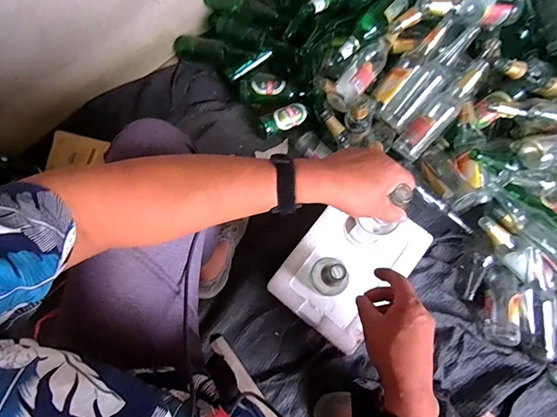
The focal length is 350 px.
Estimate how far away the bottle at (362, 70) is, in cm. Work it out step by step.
Edges: (386, 39), (334, 109)
Actual span ≈ 20.9 cm
Span in pixels = √((386 - 334)² + (109 - 39)²) = 87 px
Distance from the camera = focal length × actual span / span in pixels = 350 × 20.9 / 87 = 84.1 cm
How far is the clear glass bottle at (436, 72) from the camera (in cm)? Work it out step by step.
Edges: (479, 27), (385, 122)
Actual span ≈ 32.1 cm
Span in pixels = √((479 - 385)² + (122 - 27)²) = 134 px
Distance from the camera = focal length × actual span / span in pixels = 350 × 32.1 / 134 = 83.8 cm
